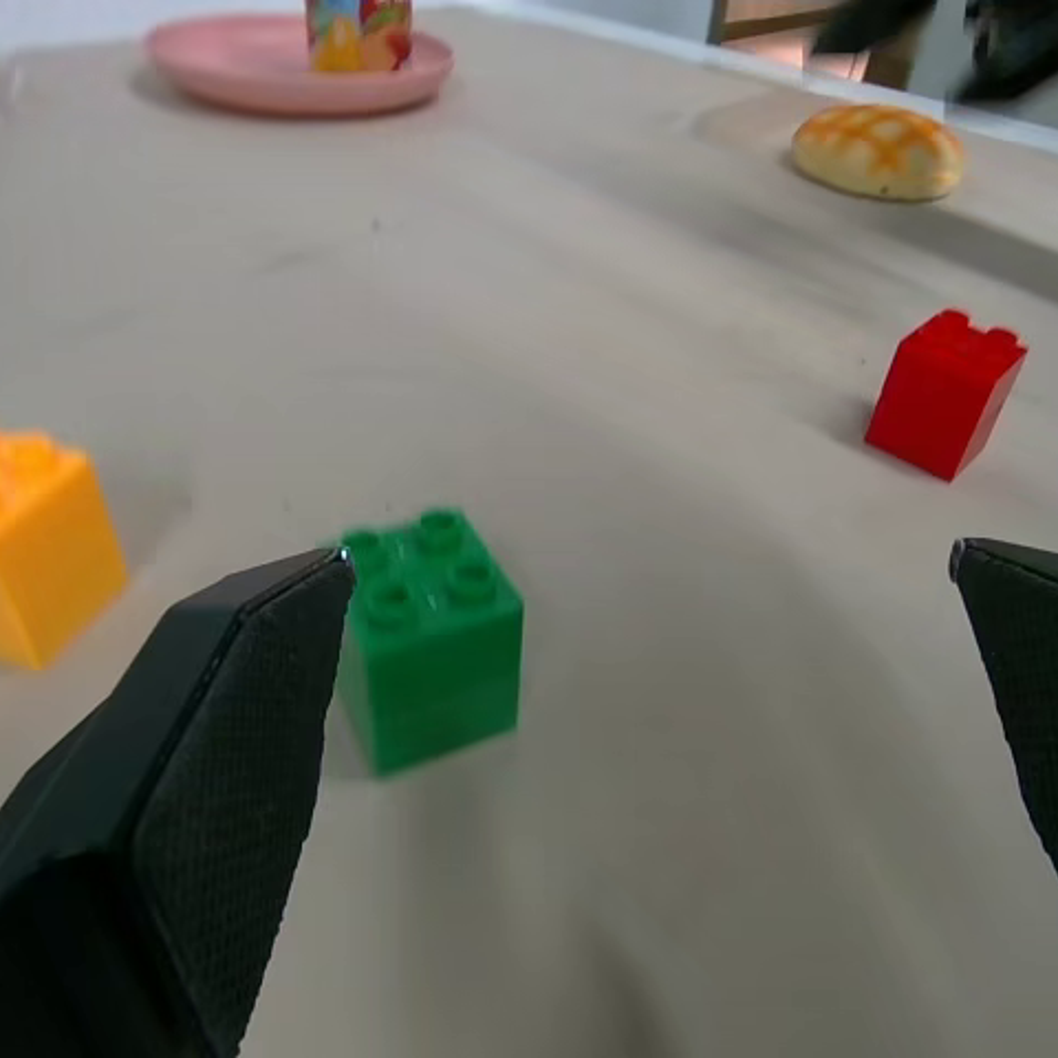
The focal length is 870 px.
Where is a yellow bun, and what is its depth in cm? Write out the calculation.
Position in the image: (880, 150)
Edge pixels: (792, 143), (961, 161)
Apparent span = √((961 - 792)² + (161 - 143)²) = 170 px
Physical span ≈ 9.3 cm
Depth = focal length × physical span / apparent span = 870 × 9.3 / 170 = 47.6 cm
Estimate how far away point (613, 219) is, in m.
0.427
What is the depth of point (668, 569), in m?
0.230
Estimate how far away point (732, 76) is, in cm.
72.8
